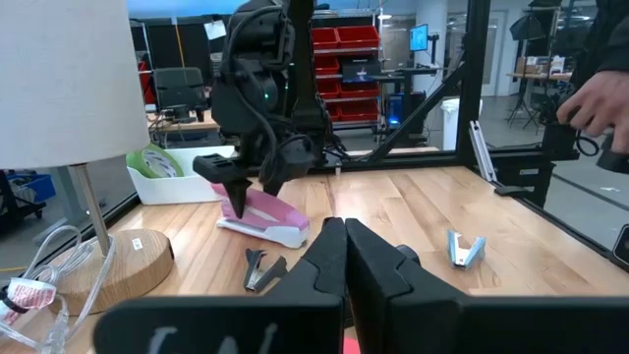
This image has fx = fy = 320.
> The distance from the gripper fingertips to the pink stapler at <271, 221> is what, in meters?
0.364 m
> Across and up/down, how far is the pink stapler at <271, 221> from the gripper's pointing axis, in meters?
left 0.077 m, down 0.159 m
